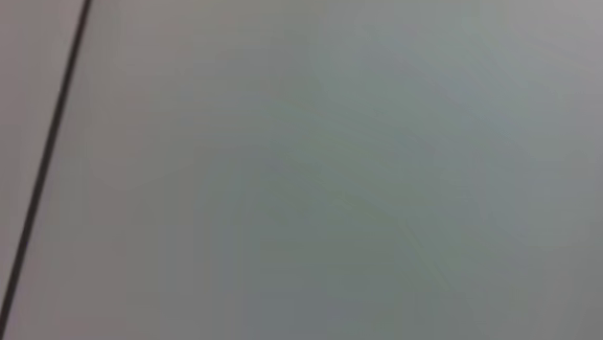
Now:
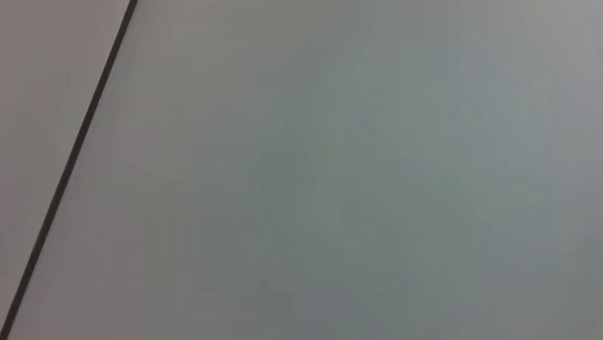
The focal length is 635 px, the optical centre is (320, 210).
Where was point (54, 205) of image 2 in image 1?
[55, 130]
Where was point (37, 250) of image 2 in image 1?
[41, 179]
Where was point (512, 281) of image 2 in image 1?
[543, 188]
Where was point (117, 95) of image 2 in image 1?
[110, 6]
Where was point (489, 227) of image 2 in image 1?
[517, 132]
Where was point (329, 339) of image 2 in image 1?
[355, 257]
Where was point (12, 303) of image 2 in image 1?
[20, 236]
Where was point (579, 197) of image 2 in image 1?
out of view
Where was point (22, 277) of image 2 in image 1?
[28, 209]
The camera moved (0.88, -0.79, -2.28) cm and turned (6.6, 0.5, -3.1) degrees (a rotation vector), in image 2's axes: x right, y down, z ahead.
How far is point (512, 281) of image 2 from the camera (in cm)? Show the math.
In image 1: (543, 188)
Lens distortion: small
Corrected for the turn = (543, 188) rotated by (-6.6, -0.5, 3.1) degrees = (536, 273)
Shift in x = 536 - 512 = 24 px
Pixels from centre = 536 - 320 = 216 px
Depth = (focal length * move right - pixels from centre * move ahead) / shift = (635 * 0.88 - 216 * (-2.28)) / 24 = (558.8 - (-492.48)) / 24 = 1051.28 / 24 = 43.8 cm
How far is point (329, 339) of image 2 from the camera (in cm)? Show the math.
In image 1: (355, 257)
Lens distortion: small
Corrected for the turn = (355, 257) rotated by (-6.6, -0.5, 3.1) degrees = (345, 333)
Shift in x = 345 - 329 = 16 px
Pixels from centre = 345 - 320 = 25 px
Depth = (focal length * move right - pixels from centre * move ahead) / shift = (635 * 0.88 - 25 * (-2.28)) / 16 = (558.8 - (-57)) / 16 = 615.8 / 16 = 38.5 cm
